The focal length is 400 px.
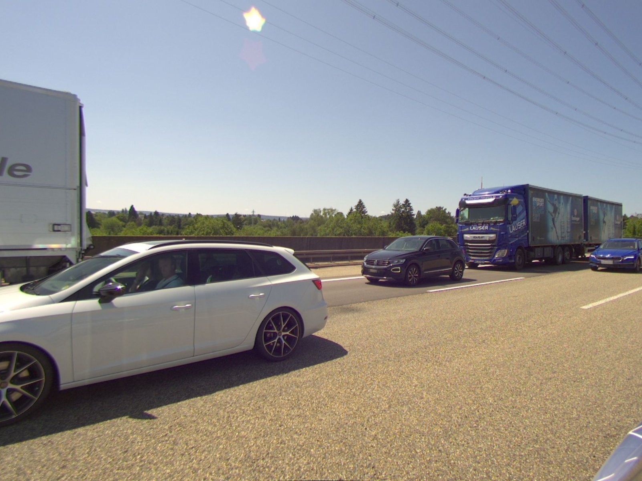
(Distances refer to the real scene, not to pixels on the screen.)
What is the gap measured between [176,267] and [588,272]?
690 inches

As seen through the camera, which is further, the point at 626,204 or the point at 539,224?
the point at 626,204

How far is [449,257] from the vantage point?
13.6 metres

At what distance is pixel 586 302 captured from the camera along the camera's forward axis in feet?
29.7

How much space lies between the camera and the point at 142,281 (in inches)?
194

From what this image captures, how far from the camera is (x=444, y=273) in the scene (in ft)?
43.6

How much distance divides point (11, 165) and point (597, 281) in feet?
51.9

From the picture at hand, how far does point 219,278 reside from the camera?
4.43 m

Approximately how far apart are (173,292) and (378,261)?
8.95 m

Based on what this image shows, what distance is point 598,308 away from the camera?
329 inches

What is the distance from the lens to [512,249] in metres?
17.6

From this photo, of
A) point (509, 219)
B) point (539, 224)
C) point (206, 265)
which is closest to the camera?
point (206, 265)

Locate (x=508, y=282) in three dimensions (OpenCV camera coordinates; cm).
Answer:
(612, 133, 1300)

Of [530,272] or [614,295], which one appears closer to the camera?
[614,295]

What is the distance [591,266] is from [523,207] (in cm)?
510

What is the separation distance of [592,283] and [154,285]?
44.1 feet

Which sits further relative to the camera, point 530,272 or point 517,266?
point 517,266

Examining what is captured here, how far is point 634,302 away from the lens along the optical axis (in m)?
9.17

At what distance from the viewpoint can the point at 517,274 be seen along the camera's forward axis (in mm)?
15660

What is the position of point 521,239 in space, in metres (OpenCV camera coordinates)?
(9.11, -0.06, 18.12)

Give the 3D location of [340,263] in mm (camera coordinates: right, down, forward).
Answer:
(965, 1118, 20005)

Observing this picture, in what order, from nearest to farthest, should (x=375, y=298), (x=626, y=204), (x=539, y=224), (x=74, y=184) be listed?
(x=74, y=184)
(x=375, y=298)
(x=539, y=224)
(x=626, y=204)

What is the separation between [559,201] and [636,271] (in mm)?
5053
